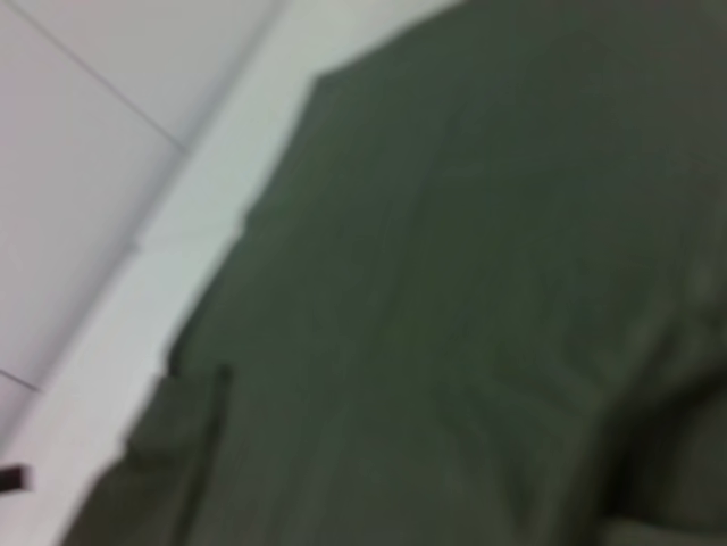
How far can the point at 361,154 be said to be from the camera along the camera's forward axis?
669mm

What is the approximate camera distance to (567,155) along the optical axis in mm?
456

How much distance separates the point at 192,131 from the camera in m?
1.024

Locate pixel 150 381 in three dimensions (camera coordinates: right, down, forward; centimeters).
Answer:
(-21.4, 10.4, 67.5)

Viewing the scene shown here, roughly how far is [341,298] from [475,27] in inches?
12.58

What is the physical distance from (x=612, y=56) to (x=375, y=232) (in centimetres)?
21.7

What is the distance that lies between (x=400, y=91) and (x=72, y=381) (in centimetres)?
51.3

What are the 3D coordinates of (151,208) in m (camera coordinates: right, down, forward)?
(-0.311, -0.095, 0.985)

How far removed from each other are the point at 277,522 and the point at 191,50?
2.578 feet

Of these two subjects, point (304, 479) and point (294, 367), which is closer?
point (304, 479)

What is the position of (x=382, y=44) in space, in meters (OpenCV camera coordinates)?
(0.014, -0.272, 0.816)

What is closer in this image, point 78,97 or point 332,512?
point 332,512

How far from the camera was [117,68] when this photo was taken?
94.3 centimetres

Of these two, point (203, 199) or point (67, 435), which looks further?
point (203, 199)

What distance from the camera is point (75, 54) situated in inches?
35.54

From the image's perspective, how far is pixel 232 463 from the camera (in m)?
0.497

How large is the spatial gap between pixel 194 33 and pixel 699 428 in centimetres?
92.8

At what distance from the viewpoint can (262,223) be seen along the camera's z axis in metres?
0.727

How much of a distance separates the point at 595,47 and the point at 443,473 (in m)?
0.336

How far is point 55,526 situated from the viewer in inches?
24.61

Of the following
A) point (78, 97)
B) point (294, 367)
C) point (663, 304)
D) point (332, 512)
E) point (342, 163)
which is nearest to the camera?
point (663, 304)

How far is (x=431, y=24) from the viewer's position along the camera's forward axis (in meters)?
0.755

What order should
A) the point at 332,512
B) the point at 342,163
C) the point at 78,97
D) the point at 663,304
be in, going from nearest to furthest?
the point at 663,304 → the point at 332,512 → the point at 342,163 → the point at 78,97
